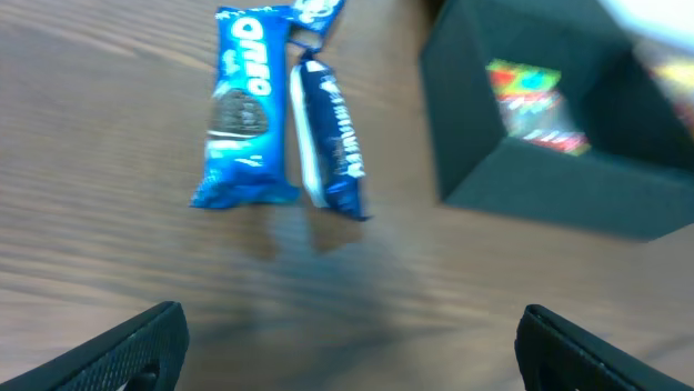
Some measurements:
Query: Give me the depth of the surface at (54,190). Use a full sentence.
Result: The z-distance from the camera to the surface at (54,190) is 7.8 inches.
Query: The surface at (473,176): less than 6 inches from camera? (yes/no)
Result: no
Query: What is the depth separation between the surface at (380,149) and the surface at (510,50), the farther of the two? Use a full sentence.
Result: In this image, the surface at (510,50) is behind the surface at (380,149) by roughly 2.7 inches.
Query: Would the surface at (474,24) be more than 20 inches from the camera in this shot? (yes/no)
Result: no
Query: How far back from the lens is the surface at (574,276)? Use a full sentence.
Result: The distance from the camera to the surface at (574,276) is 10.6 inches.
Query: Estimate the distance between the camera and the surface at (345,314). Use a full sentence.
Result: From where the picture was taken, the surface at (345,314) is about 8.1 inches away.
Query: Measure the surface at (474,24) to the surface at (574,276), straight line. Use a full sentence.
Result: The Euclidean distance from the surface at (474,24) to the surface at (574,276) measures 8.0 inches.
